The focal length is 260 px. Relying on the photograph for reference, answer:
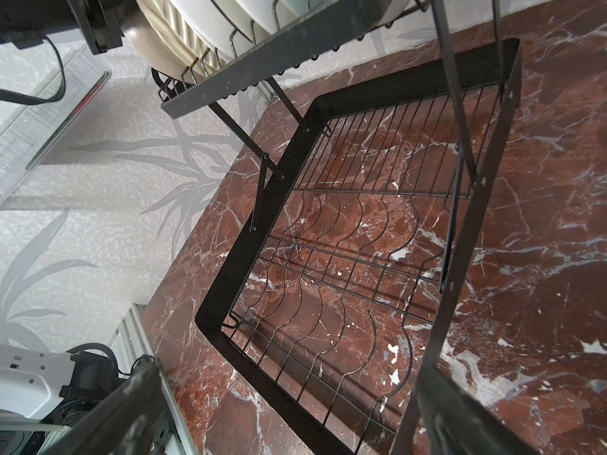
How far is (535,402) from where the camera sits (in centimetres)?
19.8

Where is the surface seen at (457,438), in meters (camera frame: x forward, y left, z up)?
(0.077, -0.044, -0.057)

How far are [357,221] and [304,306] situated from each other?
134mm

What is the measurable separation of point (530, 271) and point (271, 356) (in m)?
0.295

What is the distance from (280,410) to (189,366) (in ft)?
0.867

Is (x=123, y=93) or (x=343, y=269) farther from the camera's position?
(x=123, y=93)

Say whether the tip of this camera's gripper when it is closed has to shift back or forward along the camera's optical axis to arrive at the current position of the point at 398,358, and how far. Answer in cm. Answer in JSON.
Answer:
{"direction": "forward", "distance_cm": 16.6}

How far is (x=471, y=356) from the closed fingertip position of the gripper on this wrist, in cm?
20.9

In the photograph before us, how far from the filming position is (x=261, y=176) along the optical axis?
0.393m

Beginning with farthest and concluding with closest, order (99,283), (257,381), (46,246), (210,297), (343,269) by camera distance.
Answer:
(99,283)
(46,246)
(210,297)
(343,269)
(257,381)

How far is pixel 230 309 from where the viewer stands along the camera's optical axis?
1.296ft

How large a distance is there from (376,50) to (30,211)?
0.822 m

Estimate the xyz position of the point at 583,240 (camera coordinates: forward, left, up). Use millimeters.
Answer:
(227, -229, -10)

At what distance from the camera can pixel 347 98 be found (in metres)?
0.428

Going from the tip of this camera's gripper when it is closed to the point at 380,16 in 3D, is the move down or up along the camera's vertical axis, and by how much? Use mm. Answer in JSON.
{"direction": "up", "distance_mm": 135}

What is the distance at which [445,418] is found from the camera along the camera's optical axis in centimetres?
8.1

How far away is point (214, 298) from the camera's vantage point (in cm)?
37.3

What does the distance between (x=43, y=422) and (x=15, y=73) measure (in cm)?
60.0

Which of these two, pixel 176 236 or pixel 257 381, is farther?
pixel 176 236

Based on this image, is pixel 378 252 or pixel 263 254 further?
pixel 263 254

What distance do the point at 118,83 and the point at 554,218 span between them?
809 mm

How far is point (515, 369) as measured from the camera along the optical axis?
21.2 centimetres

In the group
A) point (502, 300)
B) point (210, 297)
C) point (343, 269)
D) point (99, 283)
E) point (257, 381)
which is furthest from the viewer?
point (99, 283)

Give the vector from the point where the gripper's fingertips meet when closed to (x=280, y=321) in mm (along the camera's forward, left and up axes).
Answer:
(269, 28, -74)

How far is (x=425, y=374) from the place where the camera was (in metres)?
0.095

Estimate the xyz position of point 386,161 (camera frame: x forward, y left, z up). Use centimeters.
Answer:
(39.0, -12.1, 9.1)

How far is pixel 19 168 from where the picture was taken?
434 mm
